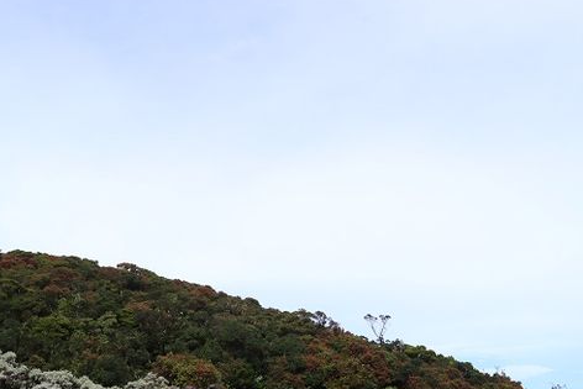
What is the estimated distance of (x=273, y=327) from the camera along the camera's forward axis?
5374cm

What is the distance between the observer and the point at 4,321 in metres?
44.0

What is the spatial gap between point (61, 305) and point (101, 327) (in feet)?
12.3

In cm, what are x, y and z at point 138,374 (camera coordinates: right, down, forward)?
(-906, 1081, 4237)

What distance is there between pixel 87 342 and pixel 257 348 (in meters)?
11.2

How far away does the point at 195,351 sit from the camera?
4706cm

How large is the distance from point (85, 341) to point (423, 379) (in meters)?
22.5

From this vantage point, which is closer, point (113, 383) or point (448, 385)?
point (113, 383)

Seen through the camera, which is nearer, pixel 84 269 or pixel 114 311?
pixel 114 311

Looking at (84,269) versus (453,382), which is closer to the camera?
(453,382)

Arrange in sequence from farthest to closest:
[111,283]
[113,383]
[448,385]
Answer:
[111,283] → [448,385] → [113,383]

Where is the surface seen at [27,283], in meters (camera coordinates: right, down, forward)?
(-18.90, 6.45, 51.99)

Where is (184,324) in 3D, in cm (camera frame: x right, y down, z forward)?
(-755, 926, 5025)

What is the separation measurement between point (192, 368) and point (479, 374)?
26.4 m

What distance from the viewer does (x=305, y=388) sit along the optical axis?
44.7 metres

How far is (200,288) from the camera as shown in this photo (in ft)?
207

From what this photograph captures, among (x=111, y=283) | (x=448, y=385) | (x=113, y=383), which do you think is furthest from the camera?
(x=111, y=283)

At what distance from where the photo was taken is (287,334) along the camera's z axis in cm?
5341

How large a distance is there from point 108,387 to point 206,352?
27.2 ft

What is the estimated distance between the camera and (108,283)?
5669 centimetres

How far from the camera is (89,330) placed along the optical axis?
152ft

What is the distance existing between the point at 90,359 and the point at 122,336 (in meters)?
4.26

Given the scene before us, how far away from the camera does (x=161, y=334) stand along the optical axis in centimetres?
4797
